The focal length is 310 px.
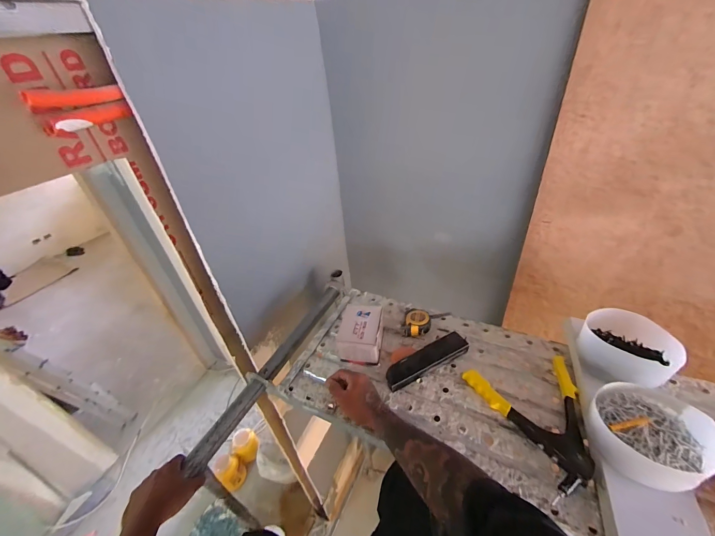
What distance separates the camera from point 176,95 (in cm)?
53.2

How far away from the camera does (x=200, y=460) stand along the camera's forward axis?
61.2 cm

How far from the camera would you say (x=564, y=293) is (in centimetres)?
87.6

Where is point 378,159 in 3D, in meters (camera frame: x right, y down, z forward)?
(0.071, -0.360, 1.008)

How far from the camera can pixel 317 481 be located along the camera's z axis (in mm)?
1699

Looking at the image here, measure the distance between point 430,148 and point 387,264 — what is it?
43.5 cm

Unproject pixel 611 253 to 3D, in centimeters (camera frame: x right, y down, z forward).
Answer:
(65.3, -3.8, 78.4)

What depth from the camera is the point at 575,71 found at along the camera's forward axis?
25.09 inches

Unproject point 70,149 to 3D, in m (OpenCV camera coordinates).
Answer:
(-0.474, -0.196, 0.503)

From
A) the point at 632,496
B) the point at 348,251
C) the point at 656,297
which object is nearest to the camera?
the point at 632,496

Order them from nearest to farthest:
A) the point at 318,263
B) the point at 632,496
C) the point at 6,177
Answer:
the point at 6,177 < the point at 632,496 < the point at 318,263

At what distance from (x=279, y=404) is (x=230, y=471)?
1.500m

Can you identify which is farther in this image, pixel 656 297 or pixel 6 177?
pixel 656 297

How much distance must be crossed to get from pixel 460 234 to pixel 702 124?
0.552 metres

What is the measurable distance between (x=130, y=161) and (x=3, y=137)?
17.7 cm

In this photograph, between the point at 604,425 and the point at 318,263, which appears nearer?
the point at 604,425

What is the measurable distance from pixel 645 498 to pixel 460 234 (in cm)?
71.0

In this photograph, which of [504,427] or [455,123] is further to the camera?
[455,123]

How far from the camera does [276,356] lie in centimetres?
80.3

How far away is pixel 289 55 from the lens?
2.454 ft

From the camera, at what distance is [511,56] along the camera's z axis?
2.520 feet

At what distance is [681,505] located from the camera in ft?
1.486

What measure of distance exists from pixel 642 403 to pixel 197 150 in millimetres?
946
